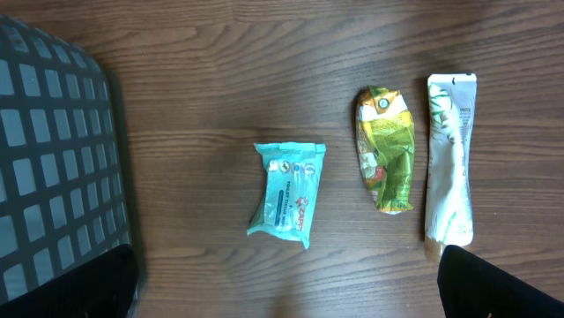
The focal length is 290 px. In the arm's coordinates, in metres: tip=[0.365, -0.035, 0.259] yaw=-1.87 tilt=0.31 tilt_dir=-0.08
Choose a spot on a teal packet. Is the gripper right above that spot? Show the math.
Teal packet: at (293, 159)
Going straight down, the gripper lands at: (296, 156)
Error right in the picture ≈ -0.004 m
Error up in the picture ≈ -0.003 m
Picture right, in the arm's axes = (cos(yaw), sin(yaw)) = (cos(-1.87), sin(-1.87)) = (-0.295, -0.956)
Picture up, in the arm's axes = (-sin(yaw), cos(yaw)) = (0.956, -0.295)
Move = error right * picture right + error up * picture up = -0.004 * (-0.295, -0.956) + (-0.003) * (0.956, -0.295) = (-0.002, 0.005) m
New position = tip + move = (0.365, -0.035) + (-0.002, 0.005) = (0.363, -0.030) m
Length of the move = sqrt((-0.002)^2 + 0.005^2) = 0.005 m
Lined up (within 0.02 m)? 0.005 < 0.02, so yes
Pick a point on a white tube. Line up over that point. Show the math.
White tube: at (449, 229)
Going straight down, the gripper lands at: (296, 156)
Error right in the picture ≈ 0.169 m
Error up in the picture ≈ -0.072 m
Picture right, in the arm's axes = (cos(yaw), sin(yaw)) = (cos(-1.87), sin(-1.87)) = (-0.295, -0.956)
Picture up, in the arm's axes = (-sin(yaw), cos(yaw)) = (0.956, -0.295)
Move = error right * picture right + error up * picture up = 0.169 * (-0.295, -0.956) + (-0.072) * (0.956, -0.295) = (-0.119, -0.140) m
New position = tip + move = (0.365, -0.035) + (-0.119, -0.140) = (0.246, -0.175) m
Length of the move = sqrt((-0.119)^2 + (-0.140)^2) = 0.184 m
Lined up already (within 0.02 m)? 0.184 >= 0.02, so no
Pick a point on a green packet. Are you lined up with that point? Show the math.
Green packet: at (384, 120)
Going straight down, the gripper lands at: (296, 156)
Error right in the picture ≈ 0.090 m
Error up in the picture ≈ 0.044 m
Picture right, in the arm's axes = (cos(yaw), sin(yaw)) = (cos(-1.87), sin(-1.87)) = (-0.295, -0.956)
Picture up, in the arm's axes = (-sin(yaw), cos(yaw)) = (0.956, -0.295)
Move = error right * picture right + error up * picture up = 0.090 * (-0.295, -0.956) + 0.044 * (0.956, -0.295) = (0.016, -0.099) m
New position = tip + move = (0.365, -0.035) + (0.016, -0.099) = (0.381, -0.134) m
Length of the move = sqrt(0.016^2 + (-0.099)^2) = 0.100 m
Lined up (within 0.02 m)? 0.100 >= 0.02, so no
